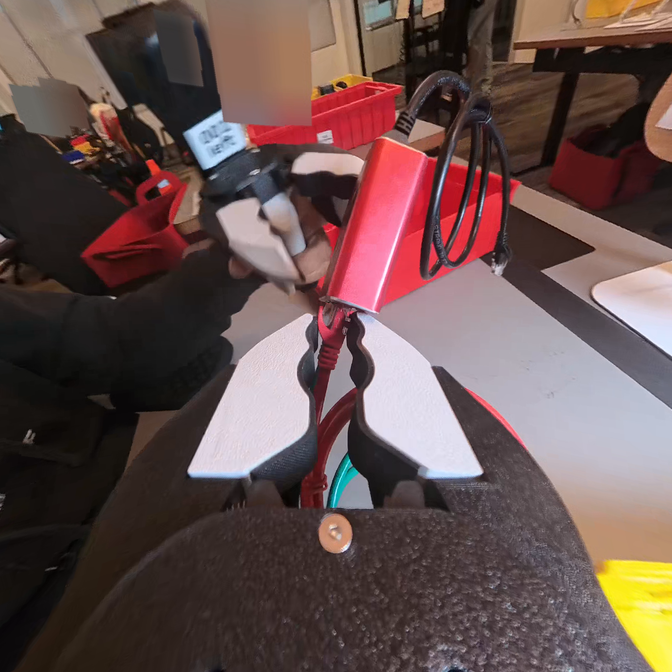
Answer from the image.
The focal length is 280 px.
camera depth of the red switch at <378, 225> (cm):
11
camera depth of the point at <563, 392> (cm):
28
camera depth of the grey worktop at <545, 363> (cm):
31
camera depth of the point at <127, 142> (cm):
337
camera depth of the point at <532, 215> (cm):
49
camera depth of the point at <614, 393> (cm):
27
